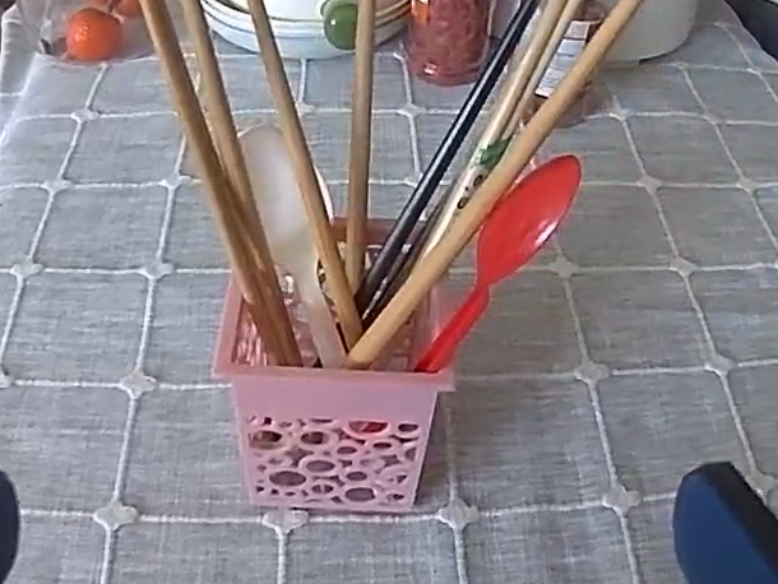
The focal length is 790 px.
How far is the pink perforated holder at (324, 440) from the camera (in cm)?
25.8
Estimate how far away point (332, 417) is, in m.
0.26
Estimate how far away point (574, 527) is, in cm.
30.2
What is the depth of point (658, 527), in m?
0.30
